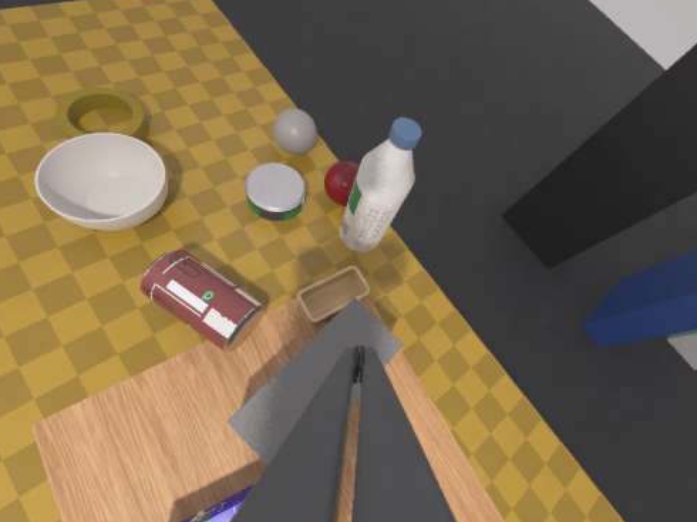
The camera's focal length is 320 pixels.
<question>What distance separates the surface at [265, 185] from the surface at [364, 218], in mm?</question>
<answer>157 mm.</answer>
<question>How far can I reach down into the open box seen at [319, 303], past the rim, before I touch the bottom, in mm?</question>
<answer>23 mm.</answer>
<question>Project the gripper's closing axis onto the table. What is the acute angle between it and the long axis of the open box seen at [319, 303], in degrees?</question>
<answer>32 degrees.</answer>
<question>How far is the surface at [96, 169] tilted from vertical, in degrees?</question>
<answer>38 degrees.</answer>
